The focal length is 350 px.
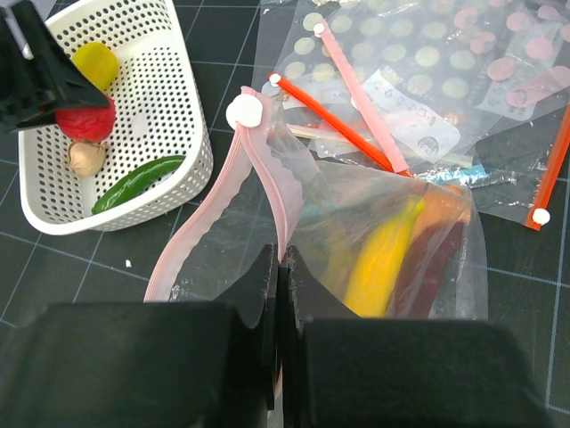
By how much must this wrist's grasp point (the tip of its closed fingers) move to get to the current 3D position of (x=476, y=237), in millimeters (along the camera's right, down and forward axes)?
(197, 7, 205)

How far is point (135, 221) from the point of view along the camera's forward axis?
43.3 centimetres

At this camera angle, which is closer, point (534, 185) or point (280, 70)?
point (534, 185)

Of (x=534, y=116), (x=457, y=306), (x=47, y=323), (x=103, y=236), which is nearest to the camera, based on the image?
(x=47, y=323)

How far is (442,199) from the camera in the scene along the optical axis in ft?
1.19

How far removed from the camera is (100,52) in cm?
51.1

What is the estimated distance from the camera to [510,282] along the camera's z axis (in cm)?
33.5

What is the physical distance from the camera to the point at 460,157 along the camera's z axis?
14.84 inches

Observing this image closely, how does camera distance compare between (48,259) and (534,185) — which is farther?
(48,259)

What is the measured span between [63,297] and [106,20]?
40.8 centimetres

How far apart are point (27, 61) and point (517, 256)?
50.8 centimetres

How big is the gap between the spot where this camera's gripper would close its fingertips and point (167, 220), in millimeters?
336

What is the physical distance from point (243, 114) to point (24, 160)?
1.353 feet

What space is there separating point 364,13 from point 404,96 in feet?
0.48

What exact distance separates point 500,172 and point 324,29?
11.50 inches

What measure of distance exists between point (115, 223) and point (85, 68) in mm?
254

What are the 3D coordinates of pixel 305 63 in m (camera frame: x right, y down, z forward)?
(0.025, -0.202, 0.470)

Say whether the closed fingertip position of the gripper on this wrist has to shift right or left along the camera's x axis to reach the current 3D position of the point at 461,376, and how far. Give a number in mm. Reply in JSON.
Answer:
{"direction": "right", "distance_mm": 18}

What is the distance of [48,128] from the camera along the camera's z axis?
1.581ft

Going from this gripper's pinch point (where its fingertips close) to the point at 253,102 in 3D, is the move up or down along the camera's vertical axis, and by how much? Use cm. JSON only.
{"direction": "up", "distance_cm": 6.5}

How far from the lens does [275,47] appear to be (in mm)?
492

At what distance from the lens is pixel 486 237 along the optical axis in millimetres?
352

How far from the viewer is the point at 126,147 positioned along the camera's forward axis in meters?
0.50

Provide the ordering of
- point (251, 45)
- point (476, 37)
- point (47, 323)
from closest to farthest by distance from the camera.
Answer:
1. point (47, 323)
2. point (476, 37)
3. point (251, 45)

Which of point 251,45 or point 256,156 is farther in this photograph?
point 251,45

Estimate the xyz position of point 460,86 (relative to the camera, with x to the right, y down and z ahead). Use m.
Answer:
(0.203, -0.148, 0.403)

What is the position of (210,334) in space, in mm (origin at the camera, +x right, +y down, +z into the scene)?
(-7, 12, 34)
